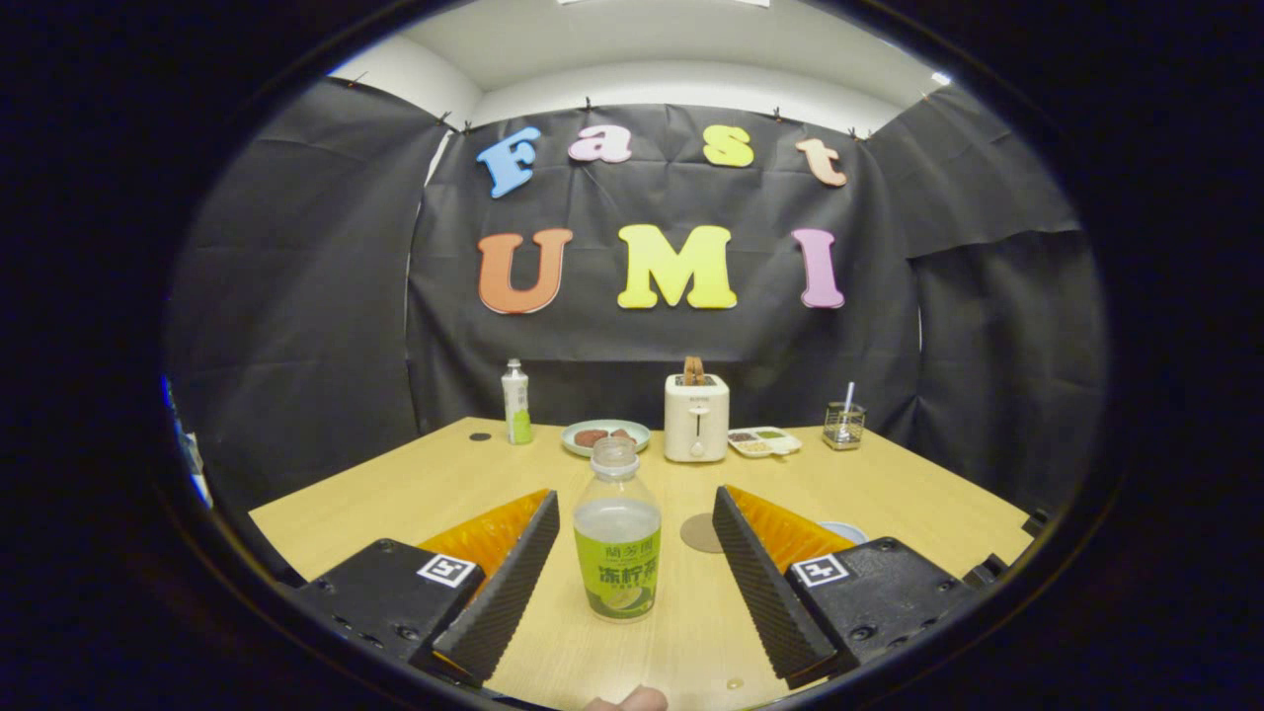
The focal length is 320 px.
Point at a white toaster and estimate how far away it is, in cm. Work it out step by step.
Position in the image: (695, 418)
Opposite edges: (665, 418), (728, 418)
Size in the image = 728 - 665 = 63 px
Physical size ≈ 12.4 cm
Distance = focal length * physical size / size in the image = 320 * 12.4 / 63 = 63.0 cm
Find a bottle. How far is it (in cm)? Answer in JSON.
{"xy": [617, 534], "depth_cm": 16.5}
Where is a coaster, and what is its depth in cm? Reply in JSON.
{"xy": [701, 534], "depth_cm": 33.2}
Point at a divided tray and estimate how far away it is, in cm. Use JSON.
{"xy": [762, 440], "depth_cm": 67.2}
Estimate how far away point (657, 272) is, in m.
0.92
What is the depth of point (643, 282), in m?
0.92
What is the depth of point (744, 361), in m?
0.91
